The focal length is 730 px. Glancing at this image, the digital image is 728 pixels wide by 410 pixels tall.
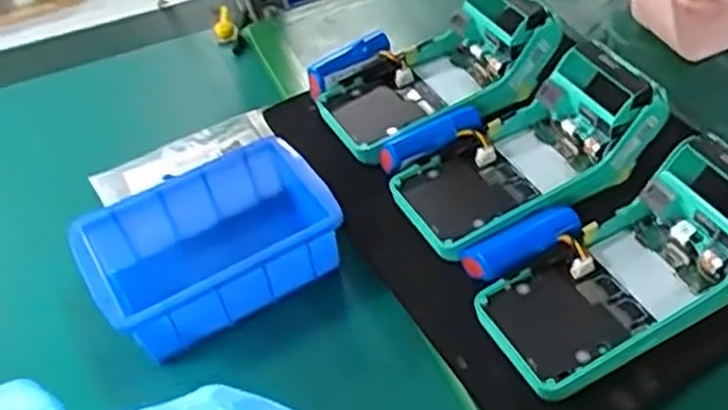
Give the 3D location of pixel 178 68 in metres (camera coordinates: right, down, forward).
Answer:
(-0.151, -0.111, 0.619)

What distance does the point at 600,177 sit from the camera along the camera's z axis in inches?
17.77

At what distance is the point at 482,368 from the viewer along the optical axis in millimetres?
387

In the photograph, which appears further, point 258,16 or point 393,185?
point 258,16

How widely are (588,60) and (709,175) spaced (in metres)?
0.11

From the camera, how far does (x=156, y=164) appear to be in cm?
54.7

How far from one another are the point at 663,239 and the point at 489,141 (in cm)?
12.8

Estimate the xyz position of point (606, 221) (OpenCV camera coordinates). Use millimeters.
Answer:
(143, 9, 419)

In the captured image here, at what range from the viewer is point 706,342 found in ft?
1.28

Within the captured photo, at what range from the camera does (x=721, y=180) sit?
423mm

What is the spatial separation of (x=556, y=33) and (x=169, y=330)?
1.058 feet

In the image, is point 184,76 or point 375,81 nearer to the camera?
point 375,81

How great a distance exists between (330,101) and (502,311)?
0.20m

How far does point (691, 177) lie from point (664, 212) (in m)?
0.04

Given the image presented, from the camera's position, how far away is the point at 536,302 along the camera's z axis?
39.9cm

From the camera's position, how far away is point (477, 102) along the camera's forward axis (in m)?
0.51

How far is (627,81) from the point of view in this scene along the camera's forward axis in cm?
45.0

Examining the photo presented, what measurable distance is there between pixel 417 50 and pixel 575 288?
228 millimetres

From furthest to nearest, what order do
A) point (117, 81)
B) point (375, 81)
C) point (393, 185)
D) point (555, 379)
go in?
point (117, 81) → point (375, 81) → point (393, 185) → point (555, 379)

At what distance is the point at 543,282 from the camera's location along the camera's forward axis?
1.329 feet

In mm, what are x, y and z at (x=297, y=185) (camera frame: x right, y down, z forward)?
(-44, -13, 496)

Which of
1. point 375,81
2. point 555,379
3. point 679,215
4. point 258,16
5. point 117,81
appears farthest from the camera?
point 258,16

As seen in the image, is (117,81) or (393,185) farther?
(117,81)
